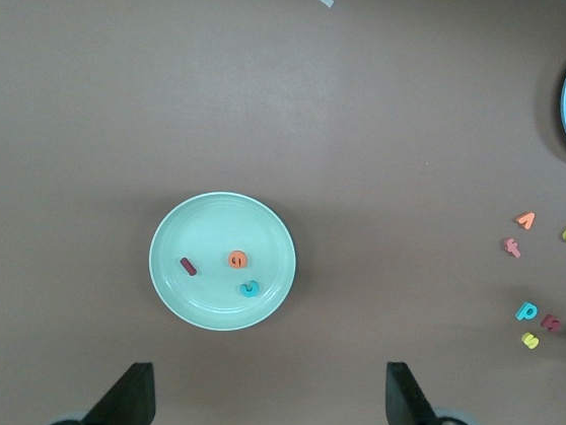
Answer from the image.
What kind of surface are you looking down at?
It is a plain, smooth grey-brown surface.
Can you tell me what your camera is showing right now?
A turquoise plate holding three small colourful pieces sits on a grey-brown surface, with more small letter-like pieces scattered to the right and two dark gripper fingers at the bottom edge.
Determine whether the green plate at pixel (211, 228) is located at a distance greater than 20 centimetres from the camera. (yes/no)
Yes
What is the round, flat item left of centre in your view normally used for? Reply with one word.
Eating
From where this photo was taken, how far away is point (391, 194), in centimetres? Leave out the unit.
56.0
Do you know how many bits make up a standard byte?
Eight bits
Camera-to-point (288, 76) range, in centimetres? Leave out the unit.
52.3
